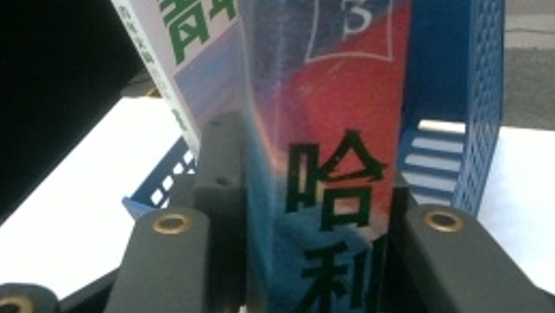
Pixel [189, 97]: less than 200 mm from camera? nope
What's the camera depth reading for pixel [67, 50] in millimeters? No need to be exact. 1485 mm
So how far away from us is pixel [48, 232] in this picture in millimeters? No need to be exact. 528 mm
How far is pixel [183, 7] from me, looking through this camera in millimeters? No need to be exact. 310 mm
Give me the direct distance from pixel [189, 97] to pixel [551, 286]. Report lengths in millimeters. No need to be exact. 290 mm
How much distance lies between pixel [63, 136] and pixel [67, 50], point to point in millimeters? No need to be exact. 299 mm
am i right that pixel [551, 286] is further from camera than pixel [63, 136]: nope
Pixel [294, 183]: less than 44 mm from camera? nope
